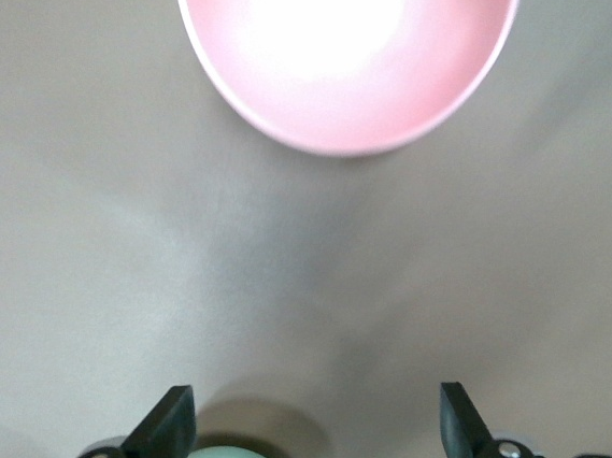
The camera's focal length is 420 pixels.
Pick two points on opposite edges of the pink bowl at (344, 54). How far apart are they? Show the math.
Physical size: about 12.2 cm
Edge pixels: (202, 66), (492, 66)
Size in the image = 492 - 202 = 290 px
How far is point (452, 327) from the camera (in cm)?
29.6
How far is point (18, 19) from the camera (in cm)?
22.3
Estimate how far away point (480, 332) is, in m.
0.297
